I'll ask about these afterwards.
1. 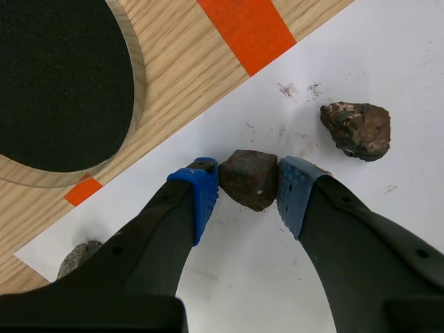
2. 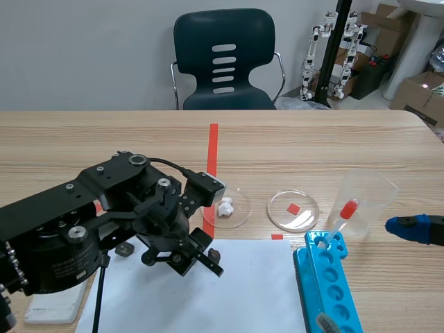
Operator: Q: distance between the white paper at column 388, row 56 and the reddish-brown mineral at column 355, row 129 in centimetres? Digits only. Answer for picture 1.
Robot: 3.3
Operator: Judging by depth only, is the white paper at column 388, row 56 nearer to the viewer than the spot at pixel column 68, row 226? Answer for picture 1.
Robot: Yes
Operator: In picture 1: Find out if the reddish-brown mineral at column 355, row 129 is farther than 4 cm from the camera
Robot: Yes
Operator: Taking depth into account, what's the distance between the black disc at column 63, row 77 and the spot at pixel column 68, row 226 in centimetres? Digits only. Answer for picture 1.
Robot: 7.4
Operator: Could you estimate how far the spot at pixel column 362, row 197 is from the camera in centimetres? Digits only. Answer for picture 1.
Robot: 12.0
